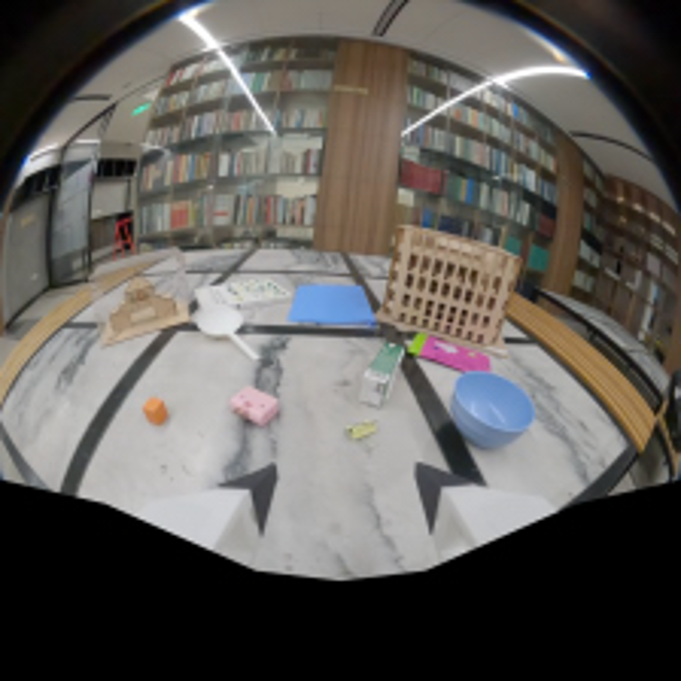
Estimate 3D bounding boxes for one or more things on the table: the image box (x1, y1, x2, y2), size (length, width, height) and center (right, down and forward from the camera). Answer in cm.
pink box: [231, 386, 280, 426]; [7.0, 4.7, 2.2]; [-12.8, 10.0, 37.4] cm

